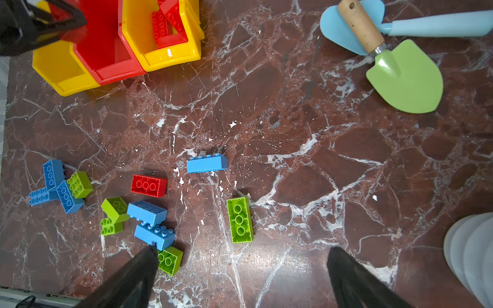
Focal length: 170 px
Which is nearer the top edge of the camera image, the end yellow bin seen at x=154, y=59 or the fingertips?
The end yellow bin seen at x=154, y=59
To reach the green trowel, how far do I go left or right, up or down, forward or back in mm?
238 right; 70 up; 204 forward
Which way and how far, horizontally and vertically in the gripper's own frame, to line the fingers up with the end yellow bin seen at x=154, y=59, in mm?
155 left; 91 up
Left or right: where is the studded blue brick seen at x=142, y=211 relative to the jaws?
left
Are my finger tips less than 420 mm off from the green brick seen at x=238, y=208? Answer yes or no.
Yes
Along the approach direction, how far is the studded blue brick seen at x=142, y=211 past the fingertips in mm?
180
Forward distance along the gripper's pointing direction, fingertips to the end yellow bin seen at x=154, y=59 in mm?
307
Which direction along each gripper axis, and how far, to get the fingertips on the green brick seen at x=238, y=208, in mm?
1 right; 115 down; 158 forward
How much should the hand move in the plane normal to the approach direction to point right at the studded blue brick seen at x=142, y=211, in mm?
173 left; 140 down
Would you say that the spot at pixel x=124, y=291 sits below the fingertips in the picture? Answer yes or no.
Yes
